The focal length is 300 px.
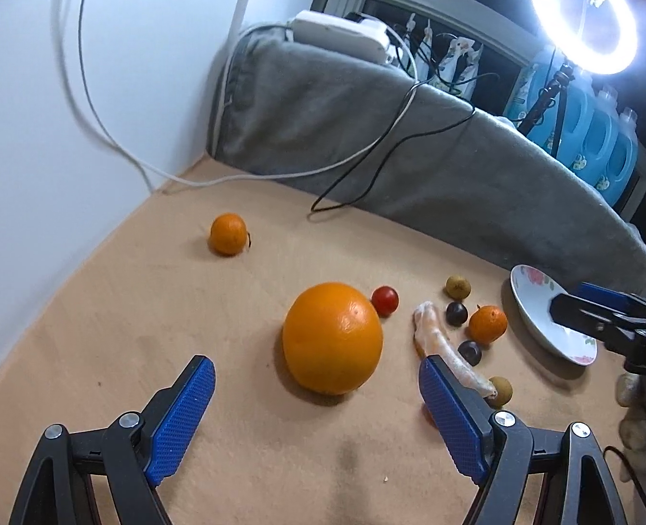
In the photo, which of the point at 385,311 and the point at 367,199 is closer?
the point at 385,311

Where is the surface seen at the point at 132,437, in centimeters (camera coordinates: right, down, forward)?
(-5.2, 4.7, 5.8)

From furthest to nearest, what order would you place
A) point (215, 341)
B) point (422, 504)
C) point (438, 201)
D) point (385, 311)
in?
point (438, 201), point (385, 311), point (215, 341), point (422, 504)

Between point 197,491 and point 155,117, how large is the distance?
0.31m

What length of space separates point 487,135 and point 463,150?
39mm

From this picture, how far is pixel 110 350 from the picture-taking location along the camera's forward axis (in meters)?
0.15

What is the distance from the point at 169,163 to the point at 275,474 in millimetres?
324

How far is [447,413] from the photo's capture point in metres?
0.08

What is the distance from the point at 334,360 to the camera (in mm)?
157

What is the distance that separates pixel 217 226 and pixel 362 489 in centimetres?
22.8

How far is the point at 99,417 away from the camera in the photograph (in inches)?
4.65

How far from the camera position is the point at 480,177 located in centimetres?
33.7

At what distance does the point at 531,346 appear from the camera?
281 millimetres

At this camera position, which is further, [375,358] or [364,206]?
[364,206]

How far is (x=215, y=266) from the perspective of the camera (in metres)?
0.24

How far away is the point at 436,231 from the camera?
0.40 meters

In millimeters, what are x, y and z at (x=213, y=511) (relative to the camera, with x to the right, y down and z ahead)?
(-56, 126, 104)
